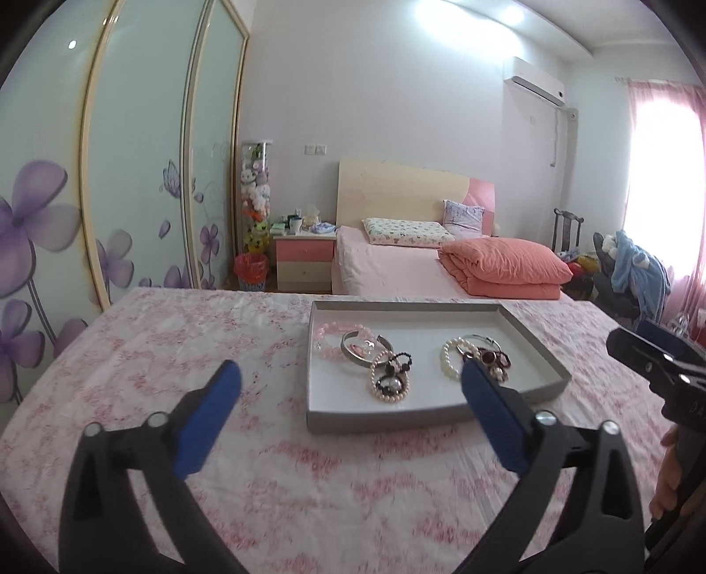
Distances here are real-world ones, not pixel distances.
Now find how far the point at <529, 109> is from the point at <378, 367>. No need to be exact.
The 3D distance between the point at <378, 367> and the point at <529, 109> comes to 10 feet.

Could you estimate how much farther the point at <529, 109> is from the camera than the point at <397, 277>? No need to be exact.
The offset in depth of the point at <529, 109> relative to the point at <397, 277> is 2 feet.

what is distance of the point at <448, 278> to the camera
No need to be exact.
Relative to the camera, the point at <448, 278> sits at a depth of 5 feet.

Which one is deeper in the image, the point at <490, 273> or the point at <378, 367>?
Comparing the point at <490, 273> and the point at <378, 367>, the more distant object is the point at <490, 273>.

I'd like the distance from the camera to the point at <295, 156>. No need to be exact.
The point at <295, 156> has a depth from the camera of 7 feet.

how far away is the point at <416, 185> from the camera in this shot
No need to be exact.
The point at <416, 185> lies at roughly 7 feet from the camera.

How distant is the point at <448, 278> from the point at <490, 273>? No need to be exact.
The actual distance between the point at <490, 273> and the point at <448, 278> is close to 1 foot.

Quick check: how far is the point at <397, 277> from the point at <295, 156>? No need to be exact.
The 3D distance between the point at <397, 277> and the point at <295, 156> comes to 5 feet.

